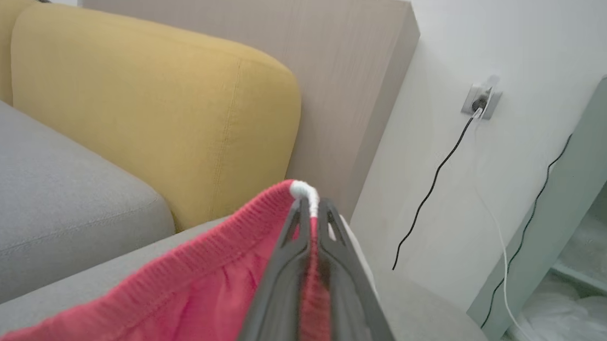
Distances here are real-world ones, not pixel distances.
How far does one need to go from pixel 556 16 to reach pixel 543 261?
660mm

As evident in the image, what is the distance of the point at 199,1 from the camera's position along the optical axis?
0.921 m

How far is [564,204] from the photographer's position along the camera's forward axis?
59.2 centimetres

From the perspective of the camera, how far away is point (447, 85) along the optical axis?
33.19 inches

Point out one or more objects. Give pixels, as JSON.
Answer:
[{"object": "ribbed waistband", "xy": [179, 272]}]

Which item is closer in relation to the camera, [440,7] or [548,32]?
[548,32]

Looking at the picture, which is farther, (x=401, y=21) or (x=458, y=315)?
(x=401, y=21)

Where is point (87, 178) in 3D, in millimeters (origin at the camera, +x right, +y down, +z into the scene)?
(-416, 16, 516)

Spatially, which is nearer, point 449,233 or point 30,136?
point 30,136

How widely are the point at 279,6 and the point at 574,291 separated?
1.177 m

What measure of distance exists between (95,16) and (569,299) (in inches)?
62.33

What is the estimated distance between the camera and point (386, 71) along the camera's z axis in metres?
0.674

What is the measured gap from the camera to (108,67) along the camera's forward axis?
692 mm

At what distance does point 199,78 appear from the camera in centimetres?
56.5

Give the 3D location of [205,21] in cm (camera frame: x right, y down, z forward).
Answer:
(-32.7, -49.8, 91.7)

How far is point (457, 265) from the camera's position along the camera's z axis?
877mm

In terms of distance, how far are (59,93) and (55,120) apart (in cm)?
9.5

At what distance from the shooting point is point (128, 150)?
678 millimetres
